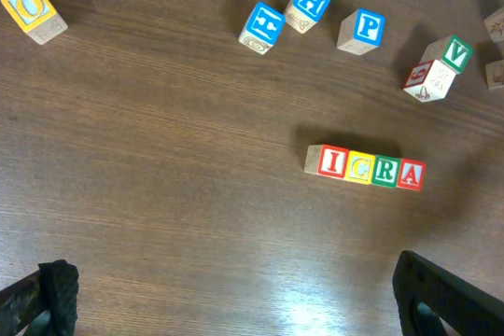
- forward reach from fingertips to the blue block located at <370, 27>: 0.258 metres
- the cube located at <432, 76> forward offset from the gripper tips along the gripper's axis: 0.254 metres
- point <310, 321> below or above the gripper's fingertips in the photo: Below
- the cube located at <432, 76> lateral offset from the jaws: Right 0.216 metres
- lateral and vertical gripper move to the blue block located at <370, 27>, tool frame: Right 0.142 metres, up 0.067 metres
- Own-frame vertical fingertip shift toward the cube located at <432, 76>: Up
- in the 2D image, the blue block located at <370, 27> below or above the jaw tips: Above
